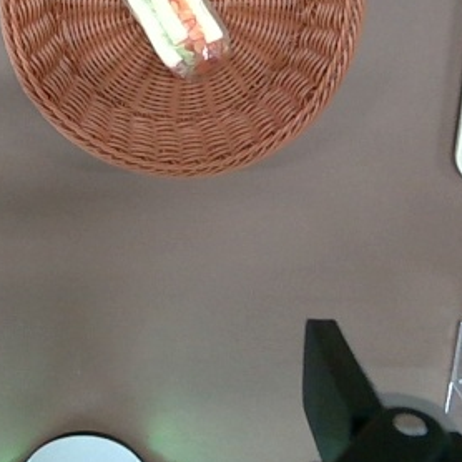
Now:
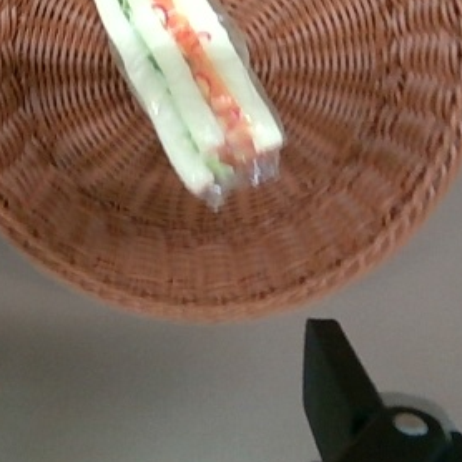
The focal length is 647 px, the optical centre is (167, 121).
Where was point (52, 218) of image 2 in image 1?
[79, 109]
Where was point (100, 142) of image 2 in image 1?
[110, 57]
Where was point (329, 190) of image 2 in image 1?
[269, 89]
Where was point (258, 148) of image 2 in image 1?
[208, 40]
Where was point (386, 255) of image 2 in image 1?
[304, 126]
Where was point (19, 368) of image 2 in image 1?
[55, 227]
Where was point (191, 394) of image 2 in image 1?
[179, 244]
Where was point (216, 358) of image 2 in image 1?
[196, 216]
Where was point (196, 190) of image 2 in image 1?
[171, 67]
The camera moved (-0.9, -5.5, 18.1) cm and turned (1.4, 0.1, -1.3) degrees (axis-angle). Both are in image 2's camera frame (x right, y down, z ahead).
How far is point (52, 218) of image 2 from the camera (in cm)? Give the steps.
In image 1: (79, 109)
Lens distortion: small
With the camera's turn undone = (79, 109) rotated by (-1.4, -0.1, 1.3) degrees = (78, 123)
Disparity in y = 123 - 218 = -95 px
Pixels from centre = 123 - 121 = 2 px
Depth = (focal length * move down - pixels from centre * move ahead) / disparity = (647 * (-5.5) - 2 * 18.1) / (-95) = (-3558.5 - 36.2) / (-95) = -3594.7 / (-95) = 37.8 cm
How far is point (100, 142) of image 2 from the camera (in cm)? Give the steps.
In image 1: (110, 57)
Lens distortion: small
With the camera's turn undone = (110, 57) rotated by (-1.4, -0.1, 1.3) degrees = (110, 72)
Disparity in y = 72 - 142 = -70 px
Pixels from centre = 72 - 121 = -49 px
Depth = (focal length * move down - pixels from centre * move ahead) / disparity = (647 * (-5.5) - (-49) * 18.1) / (-70) = (-3558.5 - (-886.9)) / (-70) = -2671.6 / (-70) = 38.2 cm
